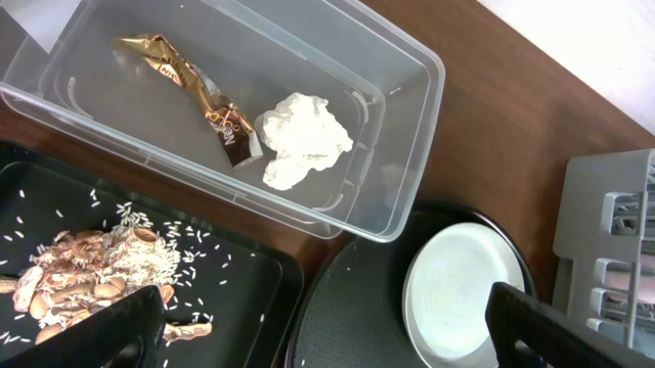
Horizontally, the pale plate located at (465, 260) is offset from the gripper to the right.
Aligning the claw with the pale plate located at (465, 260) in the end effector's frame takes 18 centimetres right and 20 centimetres down.
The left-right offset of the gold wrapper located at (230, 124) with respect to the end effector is 9 centimetres left.
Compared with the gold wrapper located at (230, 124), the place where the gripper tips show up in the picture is lower.
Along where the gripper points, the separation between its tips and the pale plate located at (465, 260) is 27 centimetres.
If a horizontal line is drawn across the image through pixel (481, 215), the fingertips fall below it.
